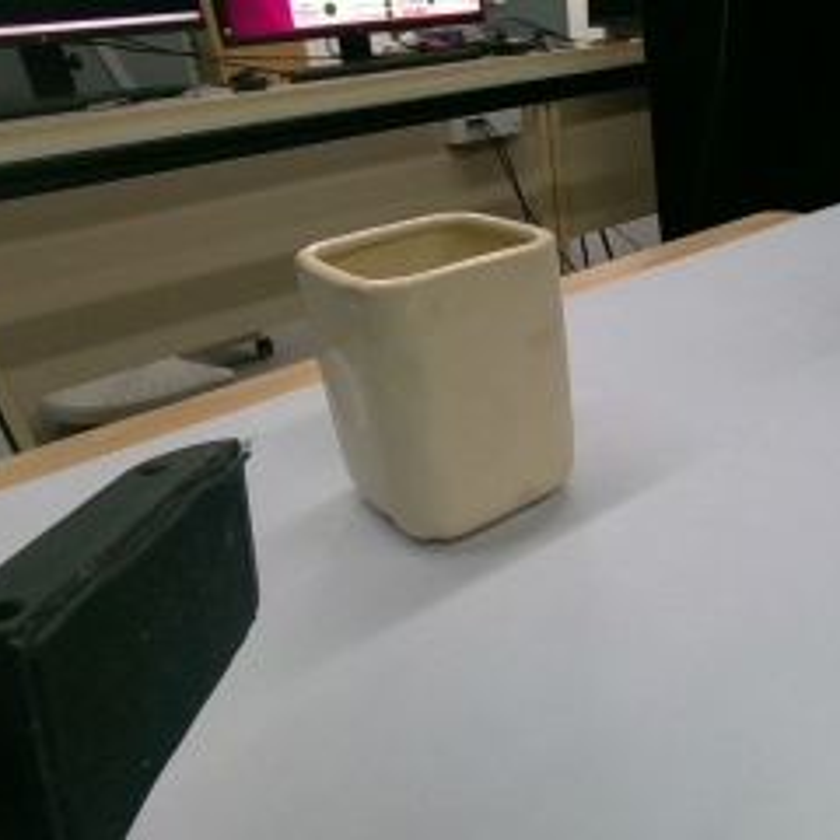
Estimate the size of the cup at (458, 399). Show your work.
Real span: about 12.9 cm
Edges: (416, 218), (486, 521)
Span in the image = sqrt((486 - 416)^2 + (521 - 218)^2) = 311 px
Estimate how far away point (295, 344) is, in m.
2.201
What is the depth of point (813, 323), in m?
0.459
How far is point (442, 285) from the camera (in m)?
0.249
